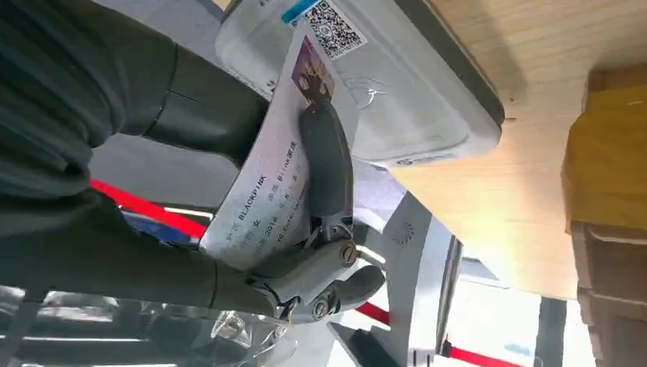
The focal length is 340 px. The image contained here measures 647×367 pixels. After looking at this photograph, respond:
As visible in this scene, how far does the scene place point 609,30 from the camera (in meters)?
0.12

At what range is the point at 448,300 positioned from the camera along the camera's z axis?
1.48m

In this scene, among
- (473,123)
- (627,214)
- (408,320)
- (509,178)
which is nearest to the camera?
(627,214)

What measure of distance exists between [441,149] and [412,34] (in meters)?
0.06

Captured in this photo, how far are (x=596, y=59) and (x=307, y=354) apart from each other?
3.19 meters

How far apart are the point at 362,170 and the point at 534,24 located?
2000 millimetres

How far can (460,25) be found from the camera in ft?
0.43

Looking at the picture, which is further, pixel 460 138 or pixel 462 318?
pixel 462 318

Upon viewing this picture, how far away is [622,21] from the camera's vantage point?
11.2cm

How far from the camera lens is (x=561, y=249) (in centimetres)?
31.6

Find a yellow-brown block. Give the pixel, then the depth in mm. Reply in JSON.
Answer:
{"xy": [612, 162], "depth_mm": 112}

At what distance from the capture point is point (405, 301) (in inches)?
44.94

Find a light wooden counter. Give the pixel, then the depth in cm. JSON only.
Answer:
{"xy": [495, 185], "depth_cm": 24.1}

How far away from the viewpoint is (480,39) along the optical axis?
135 mm

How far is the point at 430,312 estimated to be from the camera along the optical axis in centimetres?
121.7

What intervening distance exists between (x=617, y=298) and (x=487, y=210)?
169mm

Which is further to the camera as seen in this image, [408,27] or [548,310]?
[548,310]

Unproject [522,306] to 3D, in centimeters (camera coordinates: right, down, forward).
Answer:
(178.9, 110.6, 299.4)

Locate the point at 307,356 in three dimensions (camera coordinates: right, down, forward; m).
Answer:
(-0.139, 1.497, 2.899)
